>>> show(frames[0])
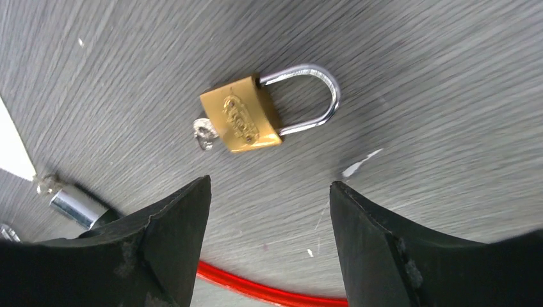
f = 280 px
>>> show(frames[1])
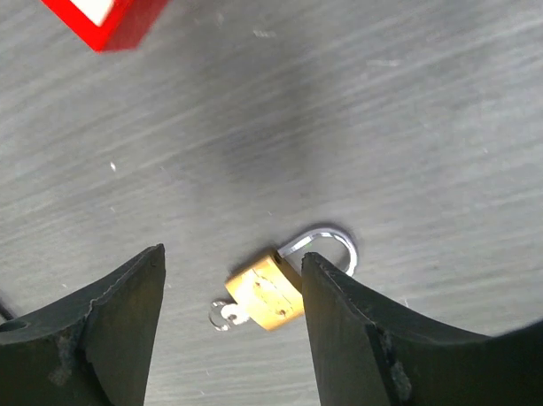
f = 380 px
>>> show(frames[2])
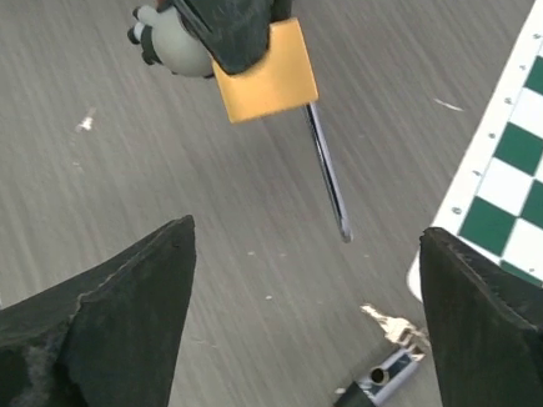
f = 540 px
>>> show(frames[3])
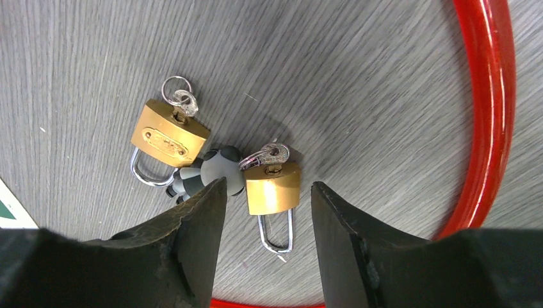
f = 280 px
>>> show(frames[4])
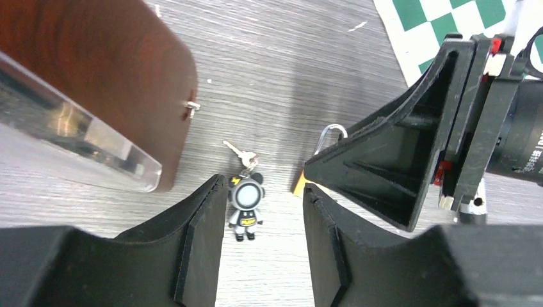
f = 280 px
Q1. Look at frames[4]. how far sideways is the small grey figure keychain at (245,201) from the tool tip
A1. Left by 1.8 cm

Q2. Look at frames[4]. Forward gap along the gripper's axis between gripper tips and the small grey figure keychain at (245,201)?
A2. Approx. 3.4 cm

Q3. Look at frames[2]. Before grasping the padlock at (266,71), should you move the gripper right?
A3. No

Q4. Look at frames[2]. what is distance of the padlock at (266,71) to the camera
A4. Approx. 16.4 cm

